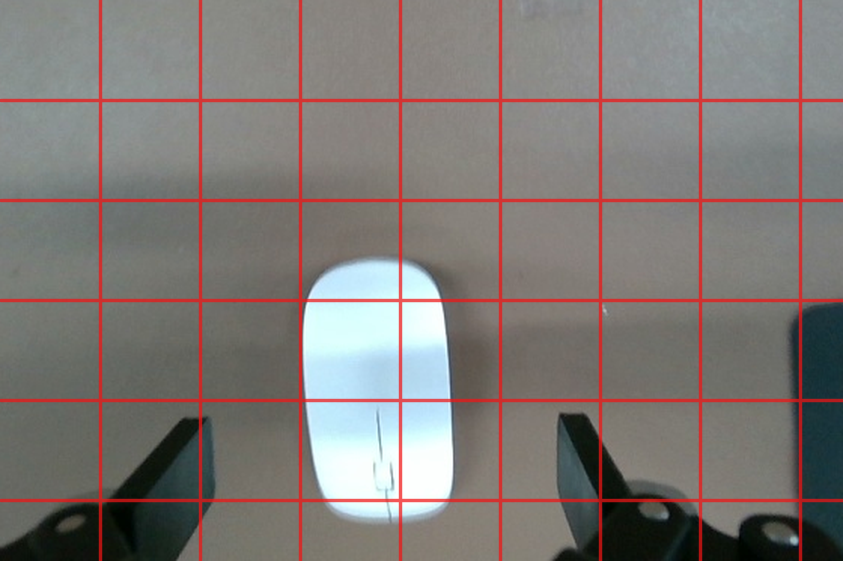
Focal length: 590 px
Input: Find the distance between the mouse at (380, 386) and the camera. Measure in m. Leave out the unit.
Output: 0.235
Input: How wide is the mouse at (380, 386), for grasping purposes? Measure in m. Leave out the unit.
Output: 0.060
